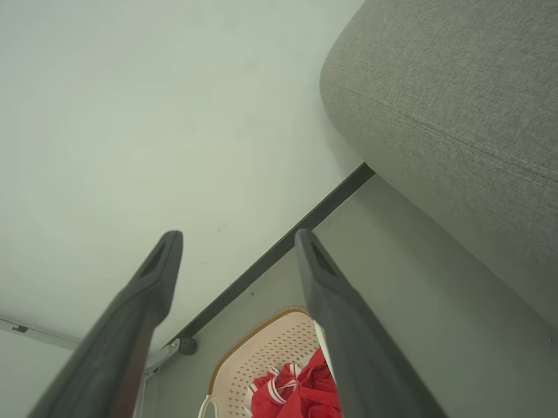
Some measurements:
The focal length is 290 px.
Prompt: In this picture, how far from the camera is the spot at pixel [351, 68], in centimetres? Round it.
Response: 39 cm.

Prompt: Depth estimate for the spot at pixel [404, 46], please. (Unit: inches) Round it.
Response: 12 in.

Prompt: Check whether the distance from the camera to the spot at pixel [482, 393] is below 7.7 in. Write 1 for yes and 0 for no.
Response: 0

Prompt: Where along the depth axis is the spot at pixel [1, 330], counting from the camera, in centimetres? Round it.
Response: 68 cm.

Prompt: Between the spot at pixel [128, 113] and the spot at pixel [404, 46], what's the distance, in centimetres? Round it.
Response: 46 cm.

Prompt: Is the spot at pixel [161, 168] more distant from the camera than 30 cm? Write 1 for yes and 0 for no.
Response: 1

